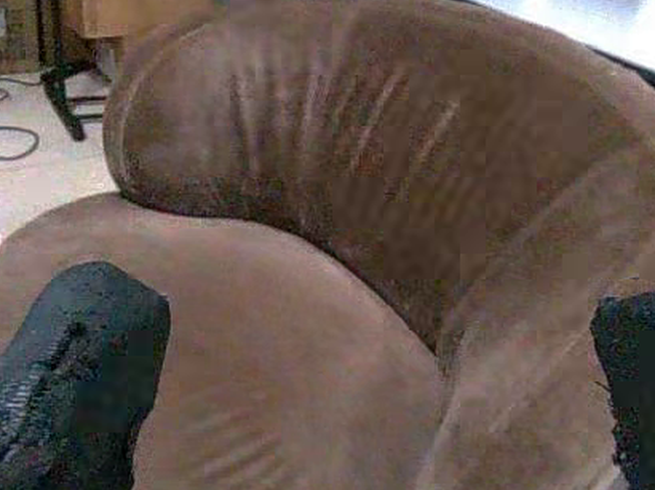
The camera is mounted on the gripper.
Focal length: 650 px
Looking at this photo, is the point at (376, 390) farther from the camera than the point at (128, 431)? Reply YES or NO.
YES
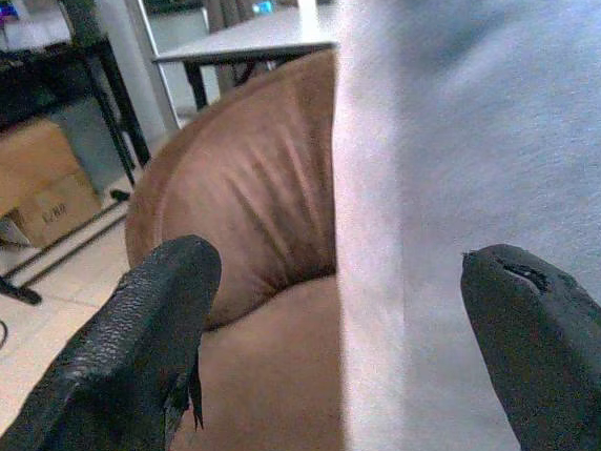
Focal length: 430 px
Looking at this photo, is the point at (237, 435) farther from the camera than the point at (535, 387)? Reply YES or NO.
YES
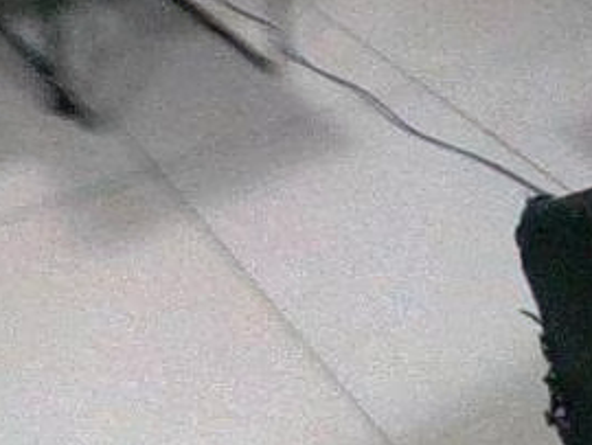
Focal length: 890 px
Looking at this photo, is the point at (536, 261) farther from the camera than the point at (382, 439)? Reply YES or NO.
NO
